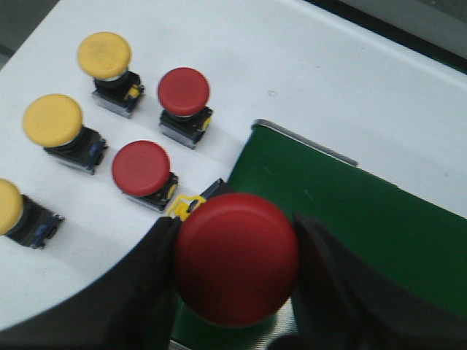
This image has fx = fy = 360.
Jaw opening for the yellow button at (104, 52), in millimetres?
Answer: In reality, the yellow button at (104, 52) is 37 millimetres wide.
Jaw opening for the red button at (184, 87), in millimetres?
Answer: In reality, the red button at (184, 87) is 37 millimetres wide.
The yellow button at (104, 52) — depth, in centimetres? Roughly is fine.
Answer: The yellow button at (104, 52) appears at a camera distance of 26 centimetres.
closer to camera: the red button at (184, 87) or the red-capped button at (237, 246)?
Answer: In the comparison between the red button at (184, 87) and the red-capped button at (237, 246), the closer to the camera is the red-capped button.
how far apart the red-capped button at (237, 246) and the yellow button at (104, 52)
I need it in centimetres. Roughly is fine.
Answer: The red-capped button at (237, 246) and the yellow button at (104, 52) are 21 centimetres apart.
